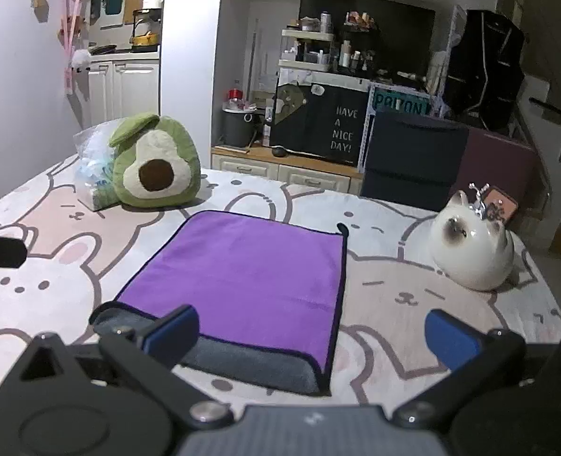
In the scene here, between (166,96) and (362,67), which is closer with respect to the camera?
(362,67)

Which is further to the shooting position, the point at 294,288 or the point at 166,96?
the point at 166,96

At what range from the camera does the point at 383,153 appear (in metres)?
1.300

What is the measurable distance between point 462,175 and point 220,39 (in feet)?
5.795

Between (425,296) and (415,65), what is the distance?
2.213 meters

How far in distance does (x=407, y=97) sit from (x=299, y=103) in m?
0.709

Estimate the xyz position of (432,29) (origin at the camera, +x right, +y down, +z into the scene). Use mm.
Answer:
(1034, -1405, 2004)

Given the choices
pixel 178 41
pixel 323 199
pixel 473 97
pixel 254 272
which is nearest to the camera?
pixel 254 272

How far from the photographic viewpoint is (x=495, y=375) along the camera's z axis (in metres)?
0.063

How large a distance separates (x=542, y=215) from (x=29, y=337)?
9.033 ft

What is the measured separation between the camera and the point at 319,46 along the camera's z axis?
2080 mm

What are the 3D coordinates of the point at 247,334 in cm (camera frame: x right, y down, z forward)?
(-4.2, 13.1, 41.9)

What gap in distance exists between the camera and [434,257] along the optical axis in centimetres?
58.0

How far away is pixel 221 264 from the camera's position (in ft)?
1.747

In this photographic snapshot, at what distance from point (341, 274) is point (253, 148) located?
2063 millimetres

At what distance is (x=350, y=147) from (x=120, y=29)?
2342 millimetres

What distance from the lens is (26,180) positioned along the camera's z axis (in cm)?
101.4

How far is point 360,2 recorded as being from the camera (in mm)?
2034

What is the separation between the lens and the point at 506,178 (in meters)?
1.761

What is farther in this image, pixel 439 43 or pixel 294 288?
pixel 439 43

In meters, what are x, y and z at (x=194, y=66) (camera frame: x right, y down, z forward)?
(-0.603, -1.090, 2.170)

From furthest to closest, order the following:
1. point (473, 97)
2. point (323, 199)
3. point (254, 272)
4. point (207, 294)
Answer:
point (473, 97) → point (323, 199) → point (254, 272) → point (207, 294)

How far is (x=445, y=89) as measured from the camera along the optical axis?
1.800 metres
